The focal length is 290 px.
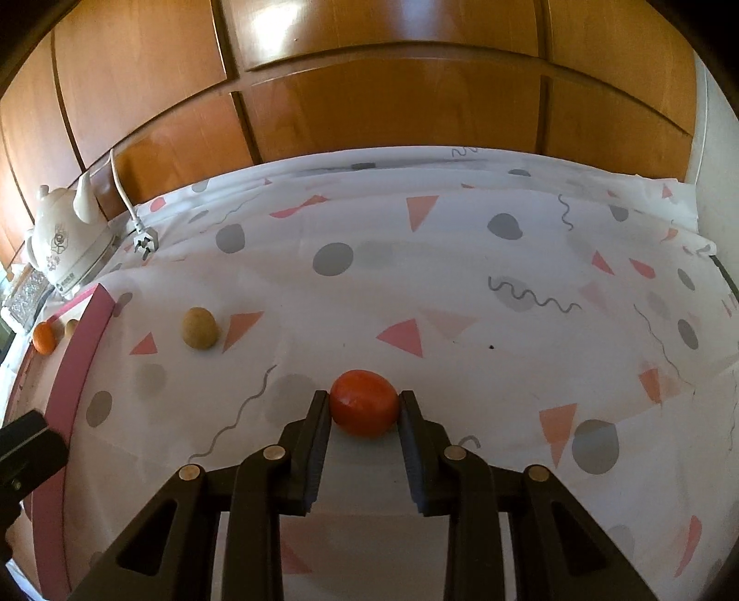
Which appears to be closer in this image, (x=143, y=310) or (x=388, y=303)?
(x=388, y=303)

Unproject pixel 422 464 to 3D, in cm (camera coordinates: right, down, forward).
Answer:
(1.7, 4.1, 7.4)

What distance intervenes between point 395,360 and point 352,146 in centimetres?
29.2

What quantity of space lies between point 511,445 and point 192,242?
0.292 meters

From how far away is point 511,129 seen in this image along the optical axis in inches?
10.31

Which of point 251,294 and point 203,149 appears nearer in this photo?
point 251,294

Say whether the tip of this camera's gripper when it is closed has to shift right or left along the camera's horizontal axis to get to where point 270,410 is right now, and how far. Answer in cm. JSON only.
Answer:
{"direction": "left", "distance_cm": 4.7}

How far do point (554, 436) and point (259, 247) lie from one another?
0.785 feet

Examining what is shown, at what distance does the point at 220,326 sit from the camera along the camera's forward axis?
0.174 metres

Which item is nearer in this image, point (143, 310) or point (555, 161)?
point (143, 310)

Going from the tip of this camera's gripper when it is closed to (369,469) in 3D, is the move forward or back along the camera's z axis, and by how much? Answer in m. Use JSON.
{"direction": "back", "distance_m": 0.020}

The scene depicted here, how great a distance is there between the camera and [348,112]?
27.5 cm

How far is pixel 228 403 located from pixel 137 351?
0.344ft

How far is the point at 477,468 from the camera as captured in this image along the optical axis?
0.229 feet

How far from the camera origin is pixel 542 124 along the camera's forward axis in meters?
0.244

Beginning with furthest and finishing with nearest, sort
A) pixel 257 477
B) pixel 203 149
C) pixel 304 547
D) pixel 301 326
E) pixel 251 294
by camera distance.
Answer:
1. pixel 203 149
2. pixel 251 294
3. pixel 301 326
4. pixel 304 547
5. pixel 257 477

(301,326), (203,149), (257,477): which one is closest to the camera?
(257,477)

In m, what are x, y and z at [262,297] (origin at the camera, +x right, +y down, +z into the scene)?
(-0.068, -0.017, 0.186)

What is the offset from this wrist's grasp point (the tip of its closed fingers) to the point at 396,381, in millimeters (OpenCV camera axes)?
(16, -8, 6)

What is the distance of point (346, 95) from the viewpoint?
25.8 cm

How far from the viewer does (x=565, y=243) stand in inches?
7.20

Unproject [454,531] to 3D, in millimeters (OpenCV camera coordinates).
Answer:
(22, 50, 52)

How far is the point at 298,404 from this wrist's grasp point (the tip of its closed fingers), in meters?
0.033

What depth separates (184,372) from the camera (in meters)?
0.151

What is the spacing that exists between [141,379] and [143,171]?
1.270 ft

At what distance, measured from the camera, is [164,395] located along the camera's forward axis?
0.140m

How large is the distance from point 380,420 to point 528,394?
0.247 ft
